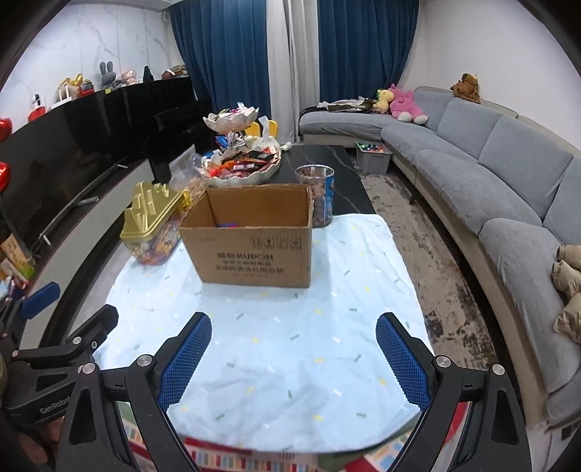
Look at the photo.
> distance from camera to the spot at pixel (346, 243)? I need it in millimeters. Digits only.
527
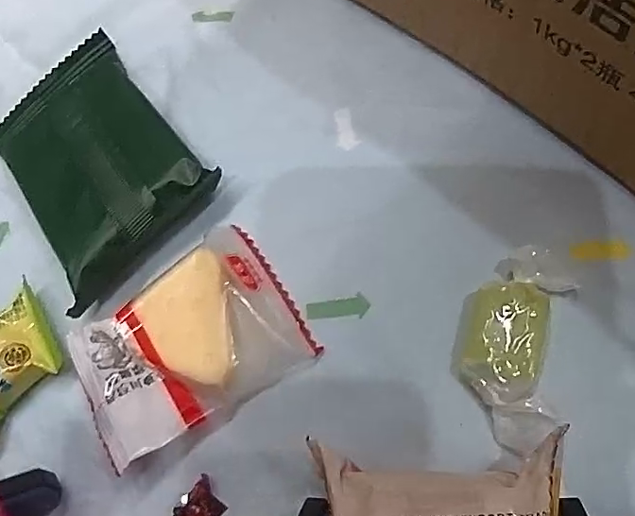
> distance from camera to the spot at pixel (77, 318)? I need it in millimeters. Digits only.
155
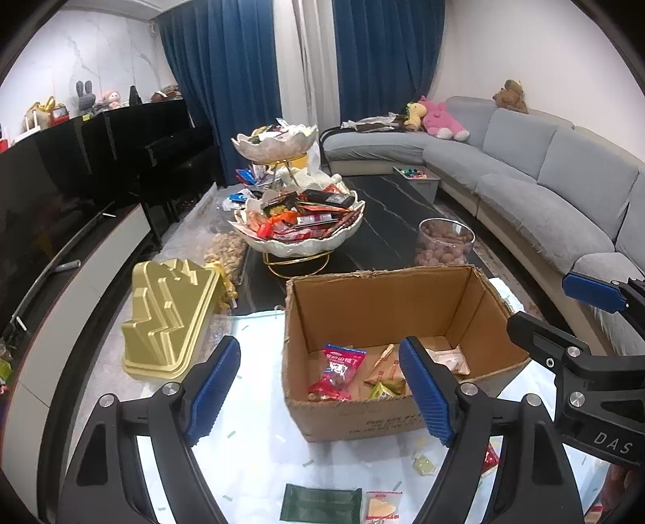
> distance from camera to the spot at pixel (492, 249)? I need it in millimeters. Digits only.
1172
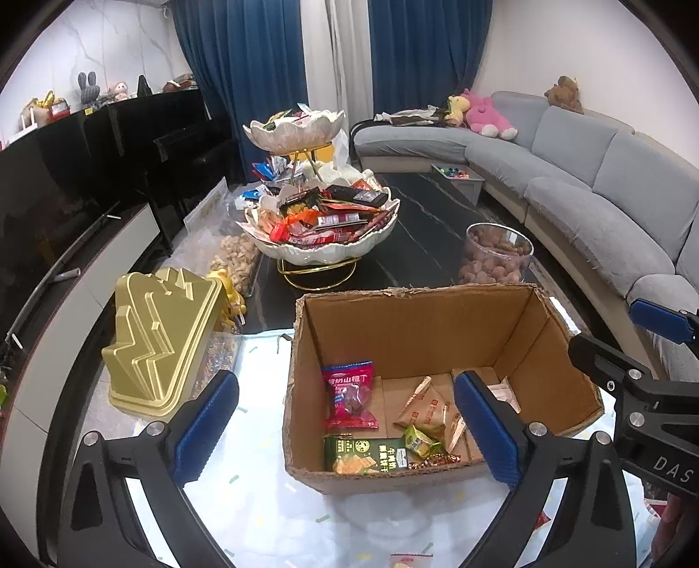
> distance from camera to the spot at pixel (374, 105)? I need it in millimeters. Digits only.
2004
